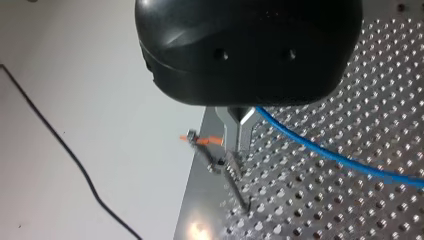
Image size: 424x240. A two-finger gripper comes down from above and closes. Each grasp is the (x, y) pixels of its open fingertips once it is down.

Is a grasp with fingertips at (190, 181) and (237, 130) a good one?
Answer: Yes

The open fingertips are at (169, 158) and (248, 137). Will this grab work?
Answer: Yes

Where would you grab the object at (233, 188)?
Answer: [[177, 159], [241, 144]]

